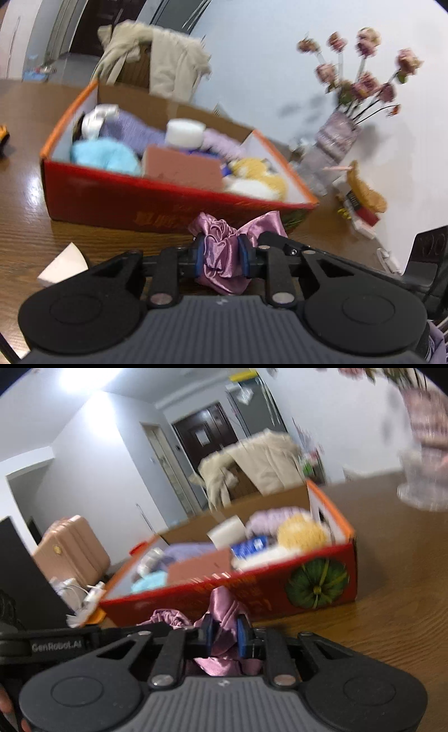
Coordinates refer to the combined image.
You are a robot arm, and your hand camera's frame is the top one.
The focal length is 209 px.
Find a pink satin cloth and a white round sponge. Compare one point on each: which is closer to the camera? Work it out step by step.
Pink satin cloth: at (224, 252), depth ≈ 14.0 cm
White round sponge: at (185, 133), depth ≈ 31.5 cm
Compare the depths: 14.0 < 31.5
Answer: pink satin cloth
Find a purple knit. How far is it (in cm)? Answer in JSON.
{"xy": [131, 131], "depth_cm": 26.4}
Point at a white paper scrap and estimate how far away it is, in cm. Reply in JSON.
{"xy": [63, 266], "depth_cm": 11.0}
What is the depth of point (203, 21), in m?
2.030
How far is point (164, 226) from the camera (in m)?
0.201
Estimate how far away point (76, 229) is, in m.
0.158
